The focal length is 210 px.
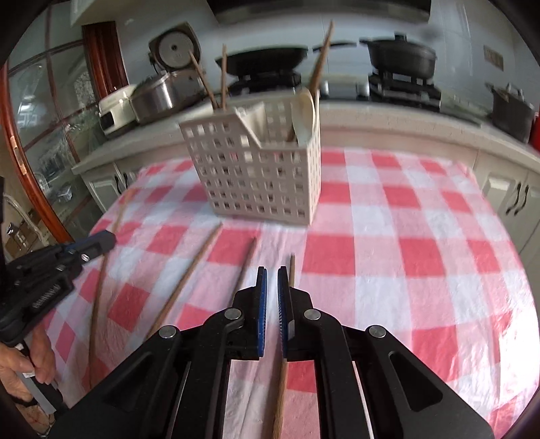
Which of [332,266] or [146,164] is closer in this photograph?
[332,266]

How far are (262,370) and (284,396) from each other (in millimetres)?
30

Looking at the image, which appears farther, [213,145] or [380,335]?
[213,145]

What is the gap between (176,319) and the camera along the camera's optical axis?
0.18 metres

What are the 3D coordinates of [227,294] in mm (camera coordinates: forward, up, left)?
(203, -73, 45)

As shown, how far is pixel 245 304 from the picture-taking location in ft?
0.30

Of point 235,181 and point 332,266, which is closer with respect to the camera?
point 332,266

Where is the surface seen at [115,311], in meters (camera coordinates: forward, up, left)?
(0.194, -0.113, 0.200)

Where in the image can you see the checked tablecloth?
(405,270)

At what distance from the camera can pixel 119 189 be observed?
0.67 meters

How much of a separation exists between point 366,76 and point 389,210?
2.683ft

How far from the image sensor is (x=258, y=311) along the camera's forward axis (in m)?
0.08

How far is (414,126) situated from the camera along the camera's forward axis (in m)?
0.31

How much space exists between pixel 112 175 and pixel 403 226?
0.92 metres

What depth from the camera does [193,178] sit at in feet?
1.34

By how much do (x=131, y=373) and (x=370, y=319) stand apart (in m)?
0.18

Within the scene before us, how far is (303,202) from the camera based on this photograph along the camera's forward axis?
23.2cm

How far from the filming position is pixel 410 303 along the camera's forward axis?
6.24 inches
